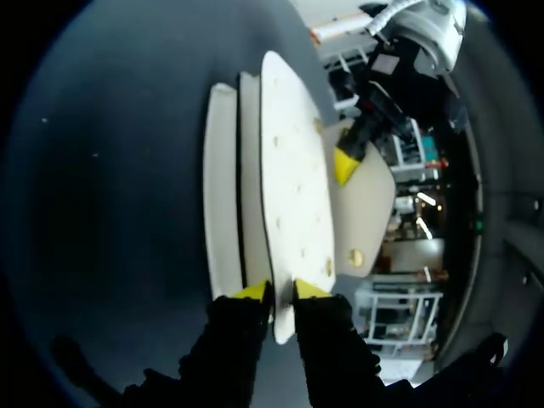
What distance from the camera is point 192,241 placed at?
0.361ft

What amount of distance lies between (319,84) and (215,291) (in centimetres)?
47.5

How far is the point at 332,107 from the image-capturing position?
426 mm

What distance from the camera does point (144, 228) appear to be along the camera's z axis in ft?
0.273

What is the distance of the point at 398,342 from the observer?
2251mm

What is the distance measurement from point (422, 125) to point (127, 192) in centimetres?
24.1

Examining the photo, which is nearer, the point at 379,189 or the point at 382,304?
the point at 379,189

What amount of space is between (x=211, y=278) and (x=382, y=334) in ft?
13.142

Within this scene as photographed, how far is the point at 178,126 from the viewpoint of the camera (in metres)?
0.102

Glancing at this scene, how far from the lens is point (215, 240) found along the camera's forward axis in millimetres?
122

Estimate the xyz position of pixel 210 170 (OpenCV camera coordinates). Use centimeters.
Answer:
(-5.0, -2.9, 12.2)

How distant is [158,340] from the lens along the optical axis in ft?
0.244

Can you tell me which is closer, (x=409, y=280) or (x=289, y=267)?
(x=289, y=267)

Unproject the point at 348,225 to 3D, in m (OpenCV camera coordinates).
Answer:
(0.075, 0.016, 0.188)

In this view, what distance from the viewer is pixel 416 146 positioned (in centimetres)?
188.5

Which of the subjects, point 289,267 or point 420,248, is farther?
point 420,248

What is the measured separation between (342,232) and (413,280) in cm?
305.9

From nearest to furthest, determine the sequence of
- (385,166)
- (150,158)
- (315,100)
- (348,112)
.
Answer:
1. (150,158)
2. (385,166)
3. (315,100)
4. (348,112)

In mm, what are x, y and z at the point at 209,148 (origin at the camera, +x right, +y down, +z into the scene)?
(-52, -47, 122)

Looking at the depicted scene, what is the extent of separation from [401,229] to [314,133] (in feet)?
12.864

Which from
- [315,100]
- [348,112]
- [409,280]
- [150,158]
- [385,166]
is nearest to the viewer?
[150,158]

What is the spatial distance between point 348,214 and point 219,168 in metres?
0.140

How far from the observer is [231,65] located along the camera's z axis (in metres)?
0.141
